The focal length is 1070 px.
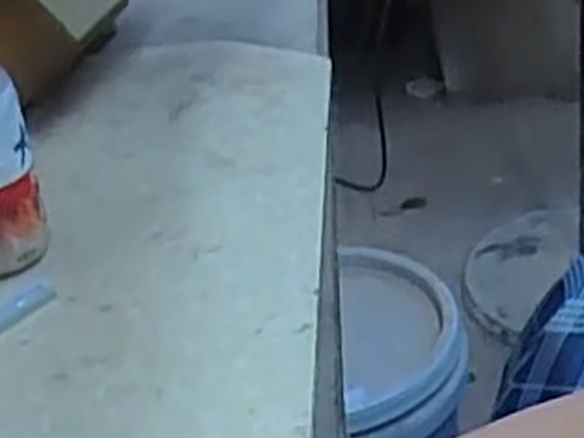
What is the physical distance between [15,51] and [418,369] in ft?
1.624

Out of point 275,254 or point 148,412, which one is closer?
point 148,412

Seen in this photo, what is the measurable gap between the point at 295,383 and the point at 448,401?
527 mm

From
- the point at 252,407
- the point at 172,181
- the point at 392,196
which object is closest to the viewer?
the point at 252,407

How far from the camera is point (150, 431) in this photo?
584mm

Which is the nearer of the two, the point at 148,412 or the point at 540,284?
the point at 148,412

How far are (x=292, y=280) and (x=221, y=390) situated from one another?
0.106 metres

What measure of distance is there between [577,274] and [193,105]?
486 millimetres

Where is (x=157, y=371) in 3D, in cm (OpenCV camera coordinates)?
(-7.7, 8.8, 62.1)

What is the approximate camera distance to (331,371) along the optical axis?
2.061 feet

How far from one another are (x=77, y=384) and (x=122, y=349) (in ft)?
0.114

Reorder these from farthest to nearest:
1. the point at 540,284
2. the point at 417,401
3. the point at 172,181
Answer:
the point at 540,284 > the point at 417,401 > the point at 172,181

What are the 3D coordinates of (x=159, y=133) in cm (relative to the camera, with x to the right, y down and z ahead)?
(-10.4, -6.8, 84.4)

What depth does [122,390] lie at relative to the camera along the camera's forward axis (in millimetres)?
616

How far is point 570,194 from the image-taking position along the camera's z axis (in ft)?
6.581

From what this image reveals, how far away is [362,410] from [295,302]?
1.390ft

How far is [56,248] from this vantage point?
0.751 m

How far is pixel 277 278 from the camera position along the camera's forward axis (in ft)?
2.230

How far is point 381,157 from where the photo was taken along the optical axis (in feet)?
6.999

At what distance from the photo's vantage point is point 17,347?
0.666 meters

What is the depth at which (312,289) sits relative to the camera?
26.38 inches

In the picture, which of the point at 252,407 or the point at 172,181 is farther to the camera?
the point at 172,181

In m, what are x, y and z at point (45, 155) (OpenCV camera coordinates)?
(-0.192, -0.050, 0.848)
